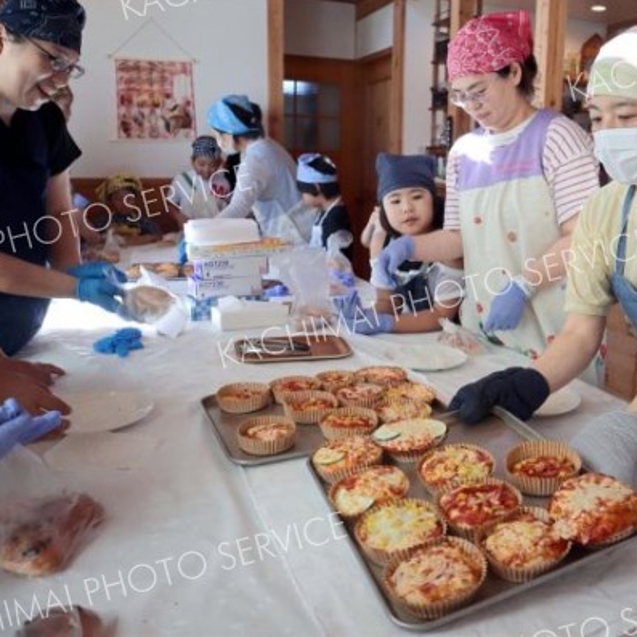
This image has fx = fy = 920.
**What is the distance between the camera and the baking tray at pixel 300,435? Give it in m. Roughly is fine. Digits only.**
1.39

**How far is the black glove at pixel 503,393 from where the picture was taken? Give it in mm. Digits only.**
1413

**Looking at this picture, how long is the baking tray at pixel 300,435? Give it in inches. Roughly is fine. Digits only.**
14

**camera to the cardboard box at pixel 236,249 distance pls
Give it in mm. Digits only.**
2155

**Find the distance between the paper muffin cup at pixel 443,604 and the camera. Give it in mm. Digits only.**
975

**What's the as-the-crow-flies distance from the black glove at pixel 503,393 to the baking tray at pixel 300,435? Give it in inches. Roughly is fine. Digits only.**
12

